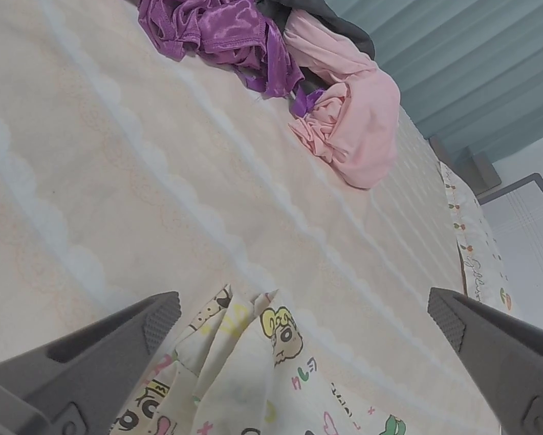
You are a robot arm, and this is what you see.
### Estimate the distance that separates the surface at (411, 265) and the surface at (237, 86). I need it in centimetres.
About 37.1 centimetres apart.

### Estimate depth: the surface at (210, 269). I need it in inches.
6.8 inches, roughly.

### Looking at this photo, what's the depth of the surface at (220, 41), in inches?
Roughly 8.5 inches.

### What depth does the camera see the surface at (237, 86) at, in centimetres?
That's 25.3 centimetres.

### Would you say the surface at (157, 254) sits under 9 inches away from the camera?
Yes.

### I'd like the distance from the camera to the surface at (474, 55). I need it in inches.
37.5 inches, roughly.

